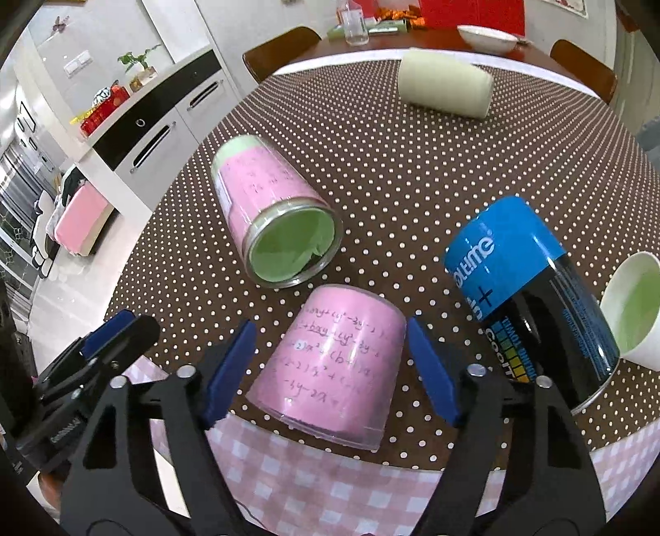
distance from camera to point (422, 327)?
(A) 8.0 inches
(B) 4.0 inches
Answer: B
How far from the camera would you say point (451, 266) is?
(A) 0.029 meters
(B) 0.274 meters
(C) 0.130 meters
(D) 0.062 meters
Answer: C
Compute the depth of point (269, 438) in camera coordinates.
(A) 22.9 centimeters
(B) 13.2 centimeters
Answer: B
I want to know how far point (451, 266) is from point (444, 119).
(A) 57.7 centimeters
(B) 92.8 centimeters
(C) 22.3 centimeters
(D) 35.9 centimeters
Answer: C
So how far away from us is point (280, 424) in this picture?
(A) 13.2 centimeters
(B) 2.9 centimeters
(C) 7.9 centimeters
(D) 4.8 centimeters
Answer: A
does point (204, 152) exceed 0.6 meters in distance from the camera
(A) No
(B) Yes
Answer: A
